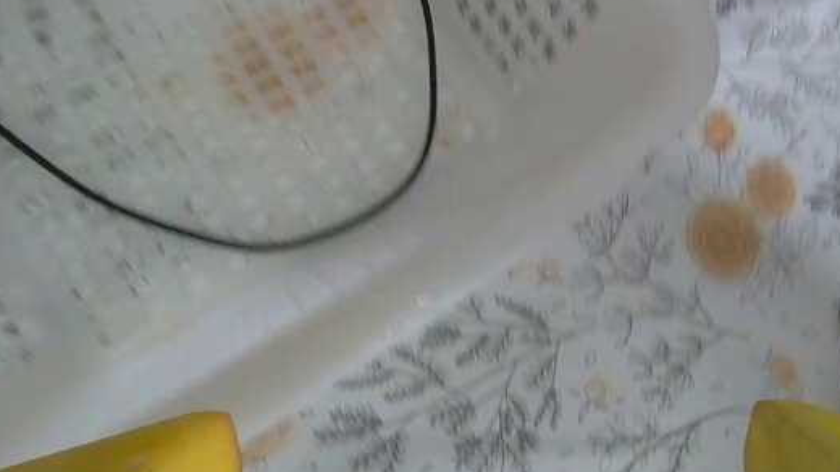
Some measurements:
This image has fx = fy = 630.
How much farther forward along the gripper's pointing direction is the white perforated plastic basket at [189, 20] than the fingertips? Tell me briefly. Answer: About 19.5 centimeters.
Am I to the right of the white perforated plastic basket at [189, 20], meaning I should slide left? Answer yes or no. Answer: yes
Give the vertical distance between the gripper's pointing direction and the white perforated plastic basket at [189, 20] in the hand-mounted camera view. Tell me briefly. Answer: Move 2.9 centimeters up.
